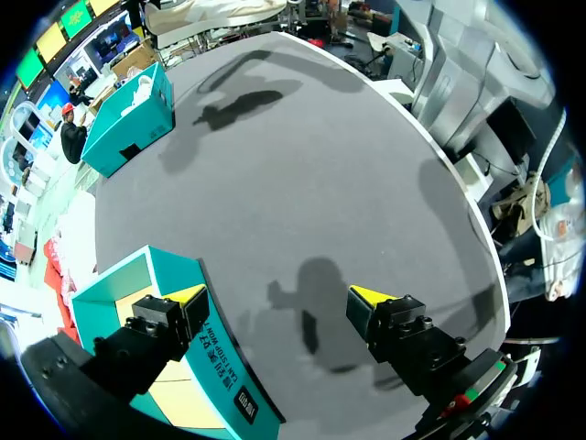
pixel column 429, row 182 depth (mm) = 348
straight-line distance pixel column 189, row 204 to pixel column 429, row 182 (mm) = 536
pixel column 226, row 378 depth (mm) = 193
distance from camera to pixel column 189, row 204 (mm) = 371
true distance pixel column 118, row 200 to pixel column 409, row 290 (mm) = 738
